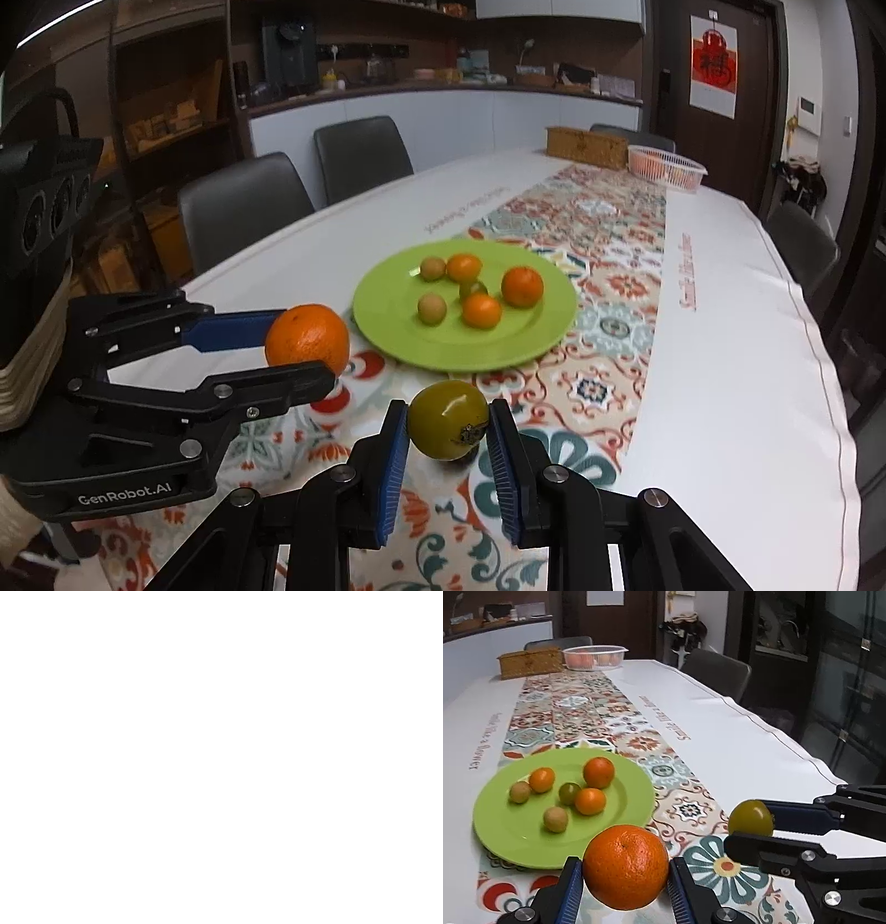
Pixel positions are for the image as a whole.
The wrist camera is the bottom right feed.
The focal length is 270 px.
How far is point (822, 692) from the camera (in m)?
1.087
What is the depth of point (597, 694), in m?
0.689
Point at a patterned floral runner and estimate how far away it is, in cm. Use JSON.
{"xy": [585, 717], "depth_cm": 56.0}
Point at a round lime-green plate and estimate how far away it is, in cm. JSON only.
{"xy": [506, 822], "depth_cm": 28.8}
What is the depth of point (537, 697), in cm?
70.0
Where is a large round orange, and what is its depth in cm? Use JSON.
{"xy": [624, 867], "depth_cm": 10.8}
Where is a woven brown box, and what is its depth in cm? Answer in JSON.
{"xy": [530, 662], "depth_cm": 91.4}
